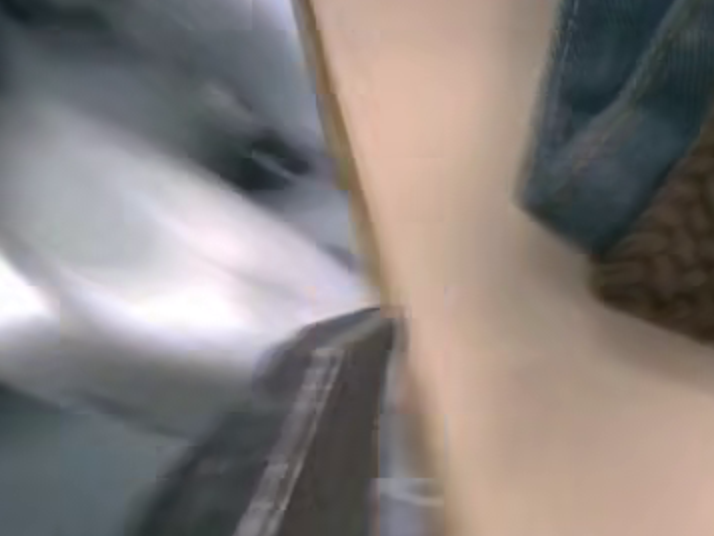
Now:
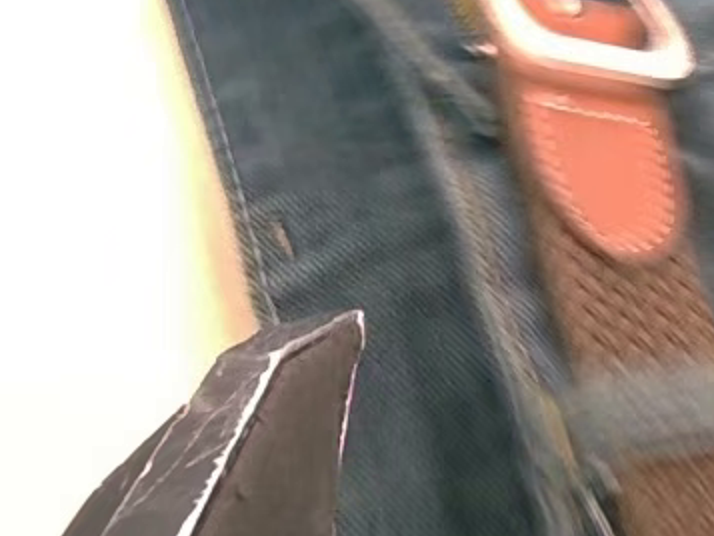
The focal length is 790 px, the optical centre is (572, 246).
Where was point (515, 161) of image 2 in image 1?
moved
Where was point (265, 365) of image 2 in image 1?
on the gripper
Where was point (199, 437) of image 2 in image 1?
on the gripper
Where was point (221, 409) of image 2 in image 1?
on the gripper
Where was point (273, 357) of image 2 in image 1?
on the gripper
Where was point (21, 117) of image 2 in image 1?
out of view
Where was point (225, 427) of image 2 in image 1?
on the gripper
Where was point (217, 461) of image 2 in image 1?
on the gripper
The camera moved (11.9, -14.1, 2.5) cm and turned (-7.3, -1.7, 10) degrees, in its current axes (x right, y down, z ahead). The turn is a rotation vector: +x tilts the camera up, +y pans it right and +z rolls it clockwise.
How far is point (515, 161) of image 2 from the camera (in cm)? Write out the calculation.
Same point in image 1: it moved, so can't triangulate
Estimated depth ≈ 15.4 cm
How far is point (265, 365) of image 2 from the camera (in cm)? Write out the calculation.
Same point in image 1: it moves with the camera, so can't triangulate
Estimated depth ≈ 7.7 cm
